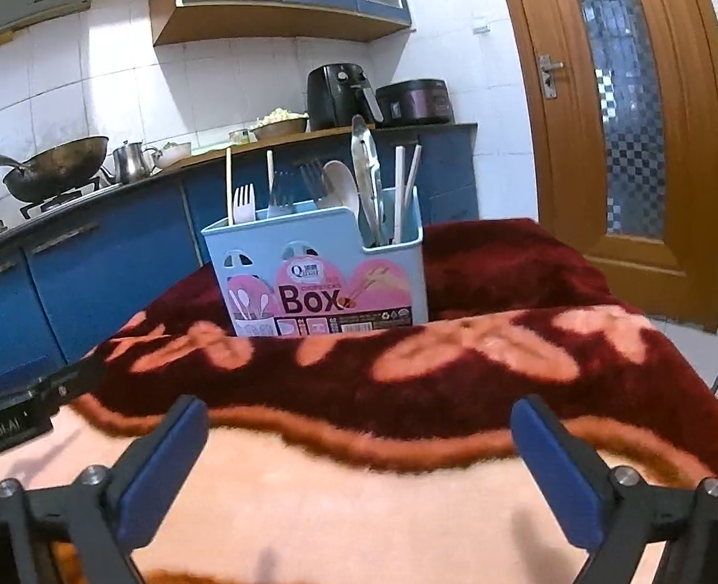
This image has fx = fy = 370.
For this image, determine the depth of the wooden door at (615, 105). Measure in inches. -> roughly 38.5 inches
Given the spot at (183, 409) and the spot at (469, 33), return the one farther from the camera. -> the spot at (469, 33)
Is it more than 3 inches from the camera to the spot at (173, 525)? Reply YES or NO. -> YES
Can you tell me whether the spot at (502, 112) or the spot at (147, 142) is closer to the camera? -> the spot at (147, 142)
Let me know the depth of the spot at (654, 235). Measure in inches. -> roughly 41.9 inches
How far from the wooden door at (615, 105) is the spot at (183, 409)? Measure in inches. -> roughly 59.7 inches
please estimate depth for the spot at (396, 553)
Measure in inches. -> roughly 4.7 inches
